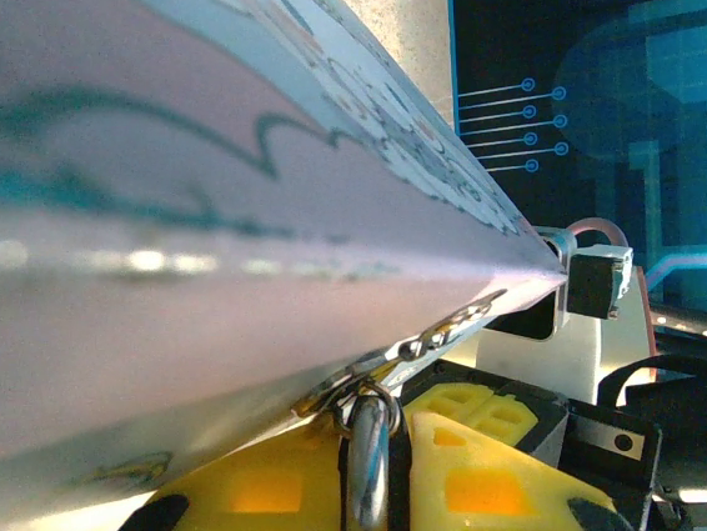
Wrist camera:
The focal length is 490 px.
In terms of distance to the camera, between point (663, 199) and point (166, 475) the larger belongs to point (663, 199).
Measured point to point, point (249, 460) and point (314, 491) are 0.013 meters apart.
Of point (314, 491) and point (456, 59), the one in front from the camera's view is point (314, 491).
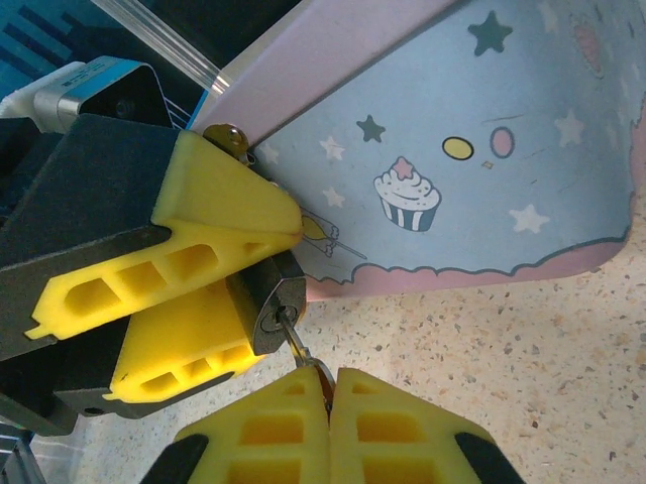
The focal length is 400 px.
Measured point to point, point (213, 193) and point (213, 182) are 0.004 meters apart.
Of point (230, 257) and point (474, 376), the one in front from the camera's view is point (230, 257).
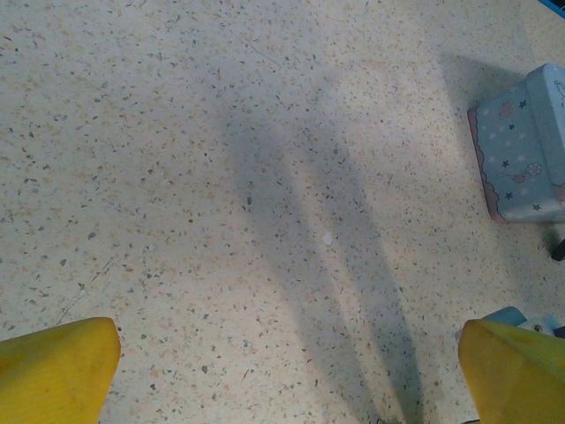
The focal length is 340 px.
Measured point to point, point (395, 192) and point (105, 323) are 0.246 meters apart.
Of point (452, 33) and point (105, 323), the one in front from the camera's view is point (105, 323).
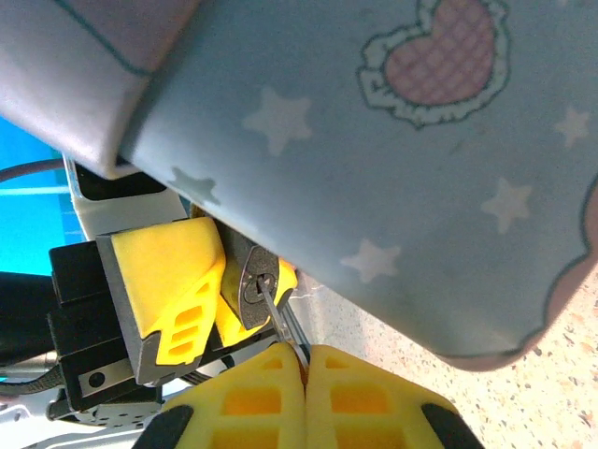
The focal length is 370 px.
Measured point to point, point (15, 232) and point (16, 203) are 0.051 meters apart.
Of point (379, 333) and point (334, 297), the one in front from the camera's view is point (379, 333).
